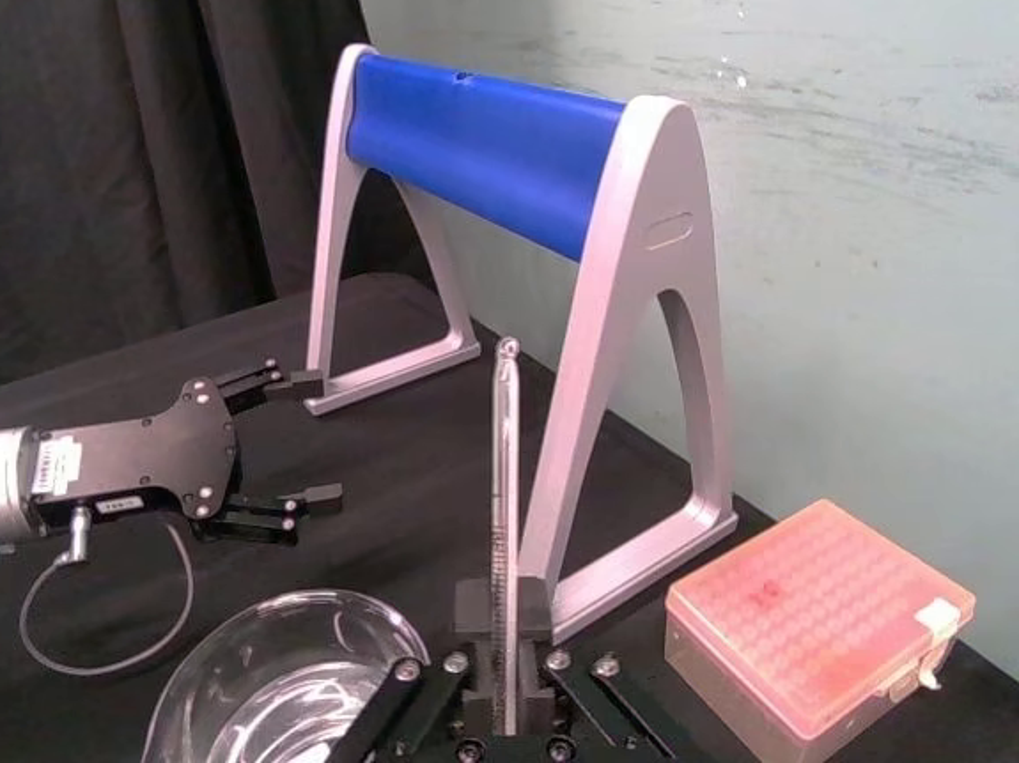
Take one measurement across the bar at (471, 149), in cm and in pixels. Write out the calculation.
True span ≈ 7.1 cm
Endpoints: (455, 205), (492, 77)
Apparent span = √((492 - 455)² + (205 - 77)²) = 133 px
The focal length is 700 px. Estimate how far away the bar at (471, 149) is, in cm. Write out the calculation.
Distance from the camera = focal length × true span / apparent span = 700 × 7.1 / 133 = 37.4 cm
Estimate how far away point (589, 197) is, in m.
0.30
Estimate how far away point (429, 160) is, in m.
0.41
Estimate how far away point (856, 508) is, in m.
0.70
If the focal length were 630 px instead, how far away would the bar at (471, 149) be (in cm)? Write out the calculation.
Distance from the camera = focal length × true span / apparent span = 630 × 7.1 / 133 = 33.6 cm
